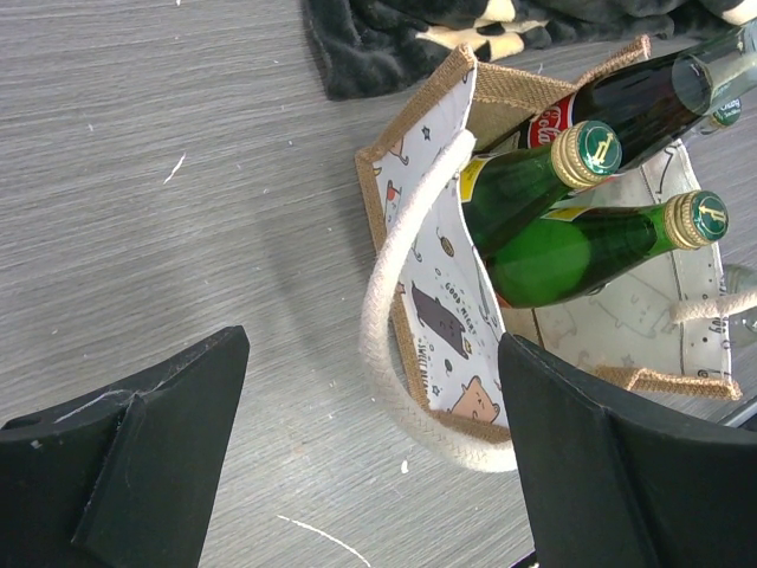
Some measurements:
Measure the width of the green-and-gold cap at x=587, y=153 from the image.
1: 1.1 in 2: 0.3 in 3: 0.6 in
1
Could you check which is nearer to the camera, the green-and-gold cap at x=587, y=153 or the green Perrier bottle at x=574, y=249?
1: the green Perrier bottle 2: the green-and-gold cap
2
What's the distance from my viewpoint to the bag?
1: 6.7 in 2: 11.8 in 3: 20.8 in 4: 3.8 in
2
